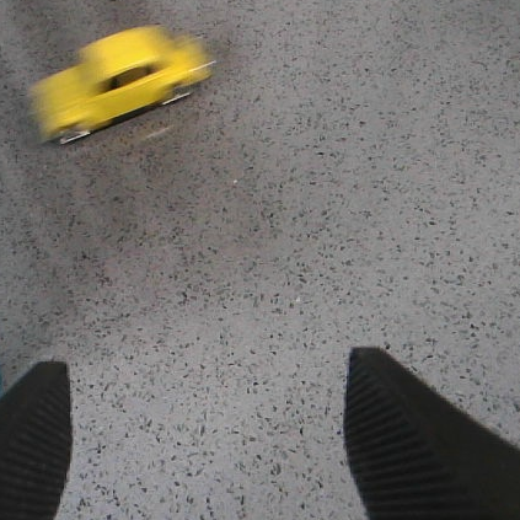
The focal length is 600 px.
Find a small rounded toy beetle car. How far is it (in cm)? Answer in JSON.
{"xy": [138, 69], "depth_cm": 36.9}
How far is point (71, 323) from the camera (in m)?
0.317
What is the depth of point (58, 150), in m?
0.386
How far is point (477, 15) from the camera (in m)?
0.421
